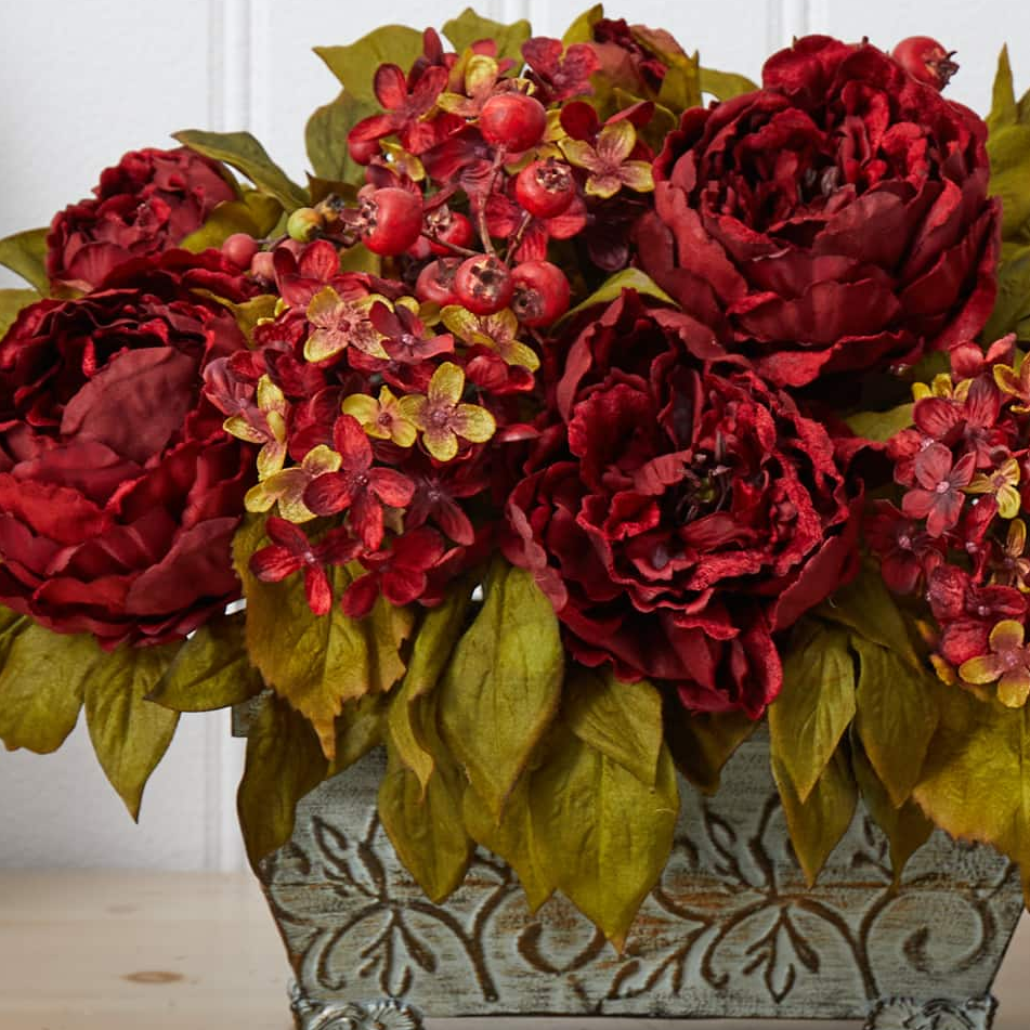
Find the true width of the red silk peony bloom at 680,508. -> approx. 0.090 metres
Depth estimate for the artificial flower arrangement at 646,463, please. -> approx. 0.801 metres
